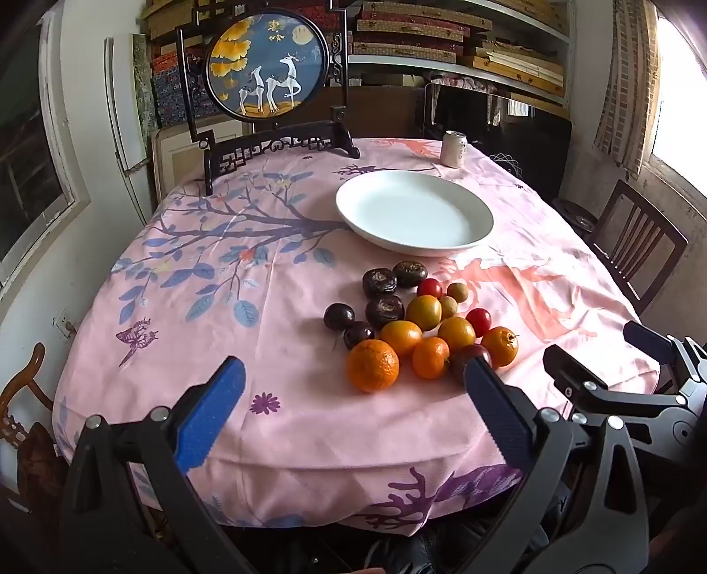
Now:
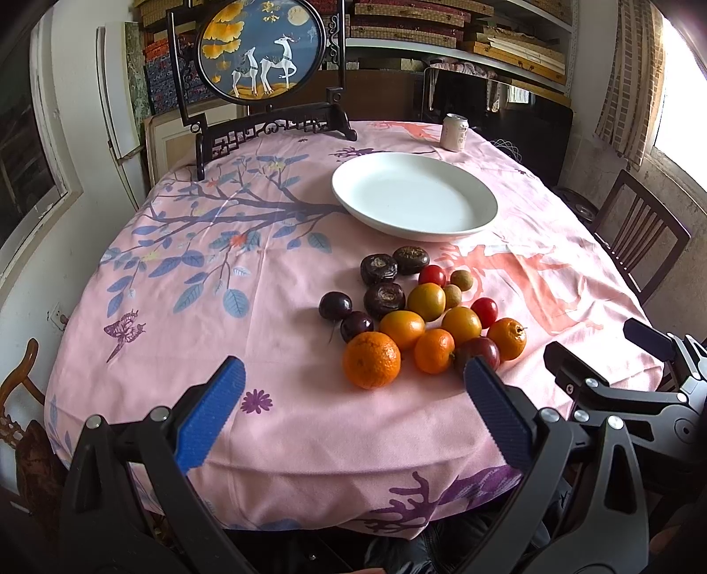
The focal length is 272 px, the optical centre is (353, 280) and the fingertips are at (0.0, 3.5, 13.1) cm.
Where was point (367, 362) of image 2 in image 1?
[368, 367]
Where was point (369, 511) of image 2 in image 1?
[369, 505]
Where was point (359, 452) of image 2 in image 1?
[361, 448]
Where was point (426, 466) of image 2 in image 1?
[423, 462]
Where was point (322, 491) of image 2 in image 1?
[326, 485]
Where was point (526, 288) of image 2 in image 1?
[520, 299]
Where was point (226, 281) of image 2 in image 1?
[236, 292]
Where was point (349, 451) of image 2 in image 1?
[352, 447]
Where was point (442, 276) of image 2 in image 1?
[439, 289]
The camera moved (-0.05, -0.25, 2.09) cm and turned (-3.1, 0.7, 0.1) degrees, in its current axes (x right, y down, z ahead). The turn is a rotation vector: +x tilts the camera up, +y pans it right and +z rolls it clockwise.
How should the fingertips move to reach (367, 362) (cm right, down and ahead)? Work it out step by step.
In image 1: (368, 367)
Lens distortion: small
Without the rotation = (368, 367) rotated by (3.1, -0.7, -0.1) degrees = (365, 351)
Shift in y = 351 - 362 = -11 px
Pixels from centre = 351 - 280 = 71 px
Depth = (focal length × move down - pixels from centre × move ahead) / shift = (272 × (-0.25) - 71 × 2.09) / (-11) = (-68 - 148.39) / (-11) = -216.39 / (-11) = 19.7 cm
Right of the camera ≈ 1.0 cm
Down from the camera ≈ 6.2 cm
From the fingertips = (right, down, depth) - fingertips = (1.0, 6.2, 19.7) - (0.0, 3.5, 13.1) = (1.0, 2.7, 6.6) cm
Between the fingers? no
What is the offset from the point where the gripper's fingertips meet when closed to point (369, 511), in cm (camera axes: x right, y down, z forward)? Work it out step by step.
In image 1: (369, 505)
Lens distortion: too large to triangulate
Depth ≈ 13.7 cm
Right of the camera ≈ 1.1 cm
Down from the camera ≈ 16.0 cm
From the fingertips = (right, down, depth) - fingertips = (1.1, 16.0, 13.7) - (0.0, 3.5, 13.1) = (1.1, 12.5, 0.6) cm
Between the fingers? no
